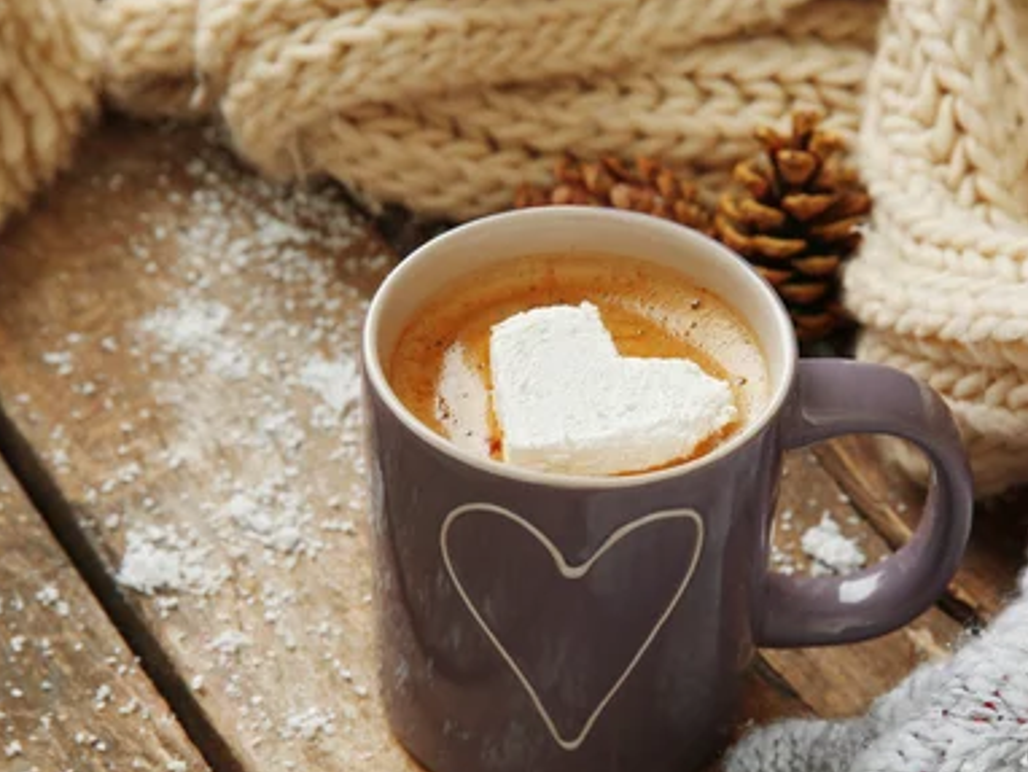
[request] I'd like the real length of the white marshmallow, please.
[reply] approx. 45 mm
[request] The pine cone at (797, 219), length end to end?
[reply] approx. 51 mm
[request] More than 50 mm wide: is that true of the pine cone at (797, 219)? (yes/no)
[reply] no
